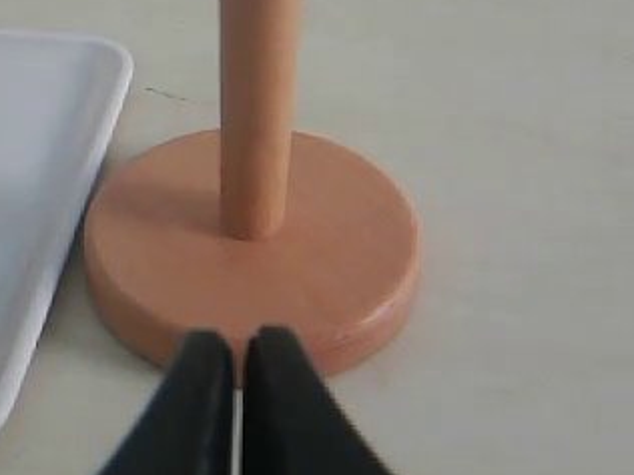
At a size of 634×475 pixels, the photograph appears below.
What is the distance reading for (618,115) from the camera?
19.11 inches

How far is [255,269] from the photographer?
0.36m

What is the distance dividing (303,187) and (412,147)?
7.9cm

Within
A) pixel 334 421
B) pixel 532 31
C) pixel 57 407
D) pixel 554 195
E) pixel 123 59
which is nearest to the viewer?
pixel 334 421

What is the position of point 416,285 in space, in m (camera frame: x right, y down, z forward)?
(0.036, 0.017, 0.369)

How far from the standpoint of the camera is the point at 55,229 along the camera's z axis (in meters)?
0.39

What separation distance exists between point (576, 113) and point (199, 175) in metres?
0.20

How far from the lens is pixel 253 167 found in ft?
1.14

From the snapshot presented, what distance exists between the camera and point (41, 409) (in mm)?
330

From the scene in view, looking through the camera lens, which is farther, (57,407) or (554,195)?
(554,195)

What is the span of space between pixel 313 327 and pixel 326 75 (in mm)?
198

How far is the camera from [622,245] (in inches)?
16.11

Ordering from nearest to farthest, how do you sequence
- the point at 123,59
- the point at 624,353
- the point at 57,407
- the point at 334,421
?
the point at 334,421 → the point at 57,407 → the point at 624,353 → the point at 123,59

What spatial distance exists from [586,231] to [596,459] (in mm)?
116

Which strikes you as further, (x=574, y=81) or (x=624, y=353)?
(x=574, y=81)

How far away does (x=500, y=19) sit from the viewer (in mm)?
557

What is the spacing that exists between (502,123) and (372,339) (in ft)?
0.55

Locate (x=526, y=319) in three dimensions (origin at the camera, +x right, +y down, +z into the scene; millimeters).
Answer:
(76, 29, 375)

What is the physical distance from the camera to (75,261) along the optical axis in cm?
38.8

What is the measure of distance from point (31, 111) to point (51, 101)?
13 mm

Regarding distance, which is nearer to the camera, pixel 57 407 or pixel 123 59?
pixel 57 407

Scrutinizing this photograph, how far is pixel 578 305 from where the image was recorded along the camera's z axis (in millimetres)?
382

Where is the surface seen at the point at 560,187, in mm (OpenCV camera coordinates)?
(105, -22, 438)
